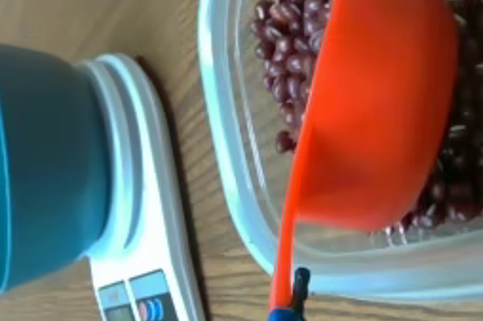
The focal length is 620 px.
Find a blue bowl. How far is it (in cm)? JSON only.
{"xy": [37, 152], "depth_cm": 34.4}
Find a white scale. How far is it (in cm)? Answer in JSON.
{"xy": [145, 291], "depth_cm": 40.6}
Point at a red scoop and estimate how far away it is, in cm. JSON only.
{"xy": [386, 57], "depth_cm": 12.5}
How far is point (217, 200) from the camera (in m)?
0.36
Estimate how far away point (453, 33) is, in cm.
13.7
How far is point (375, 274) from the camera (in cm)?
14.7
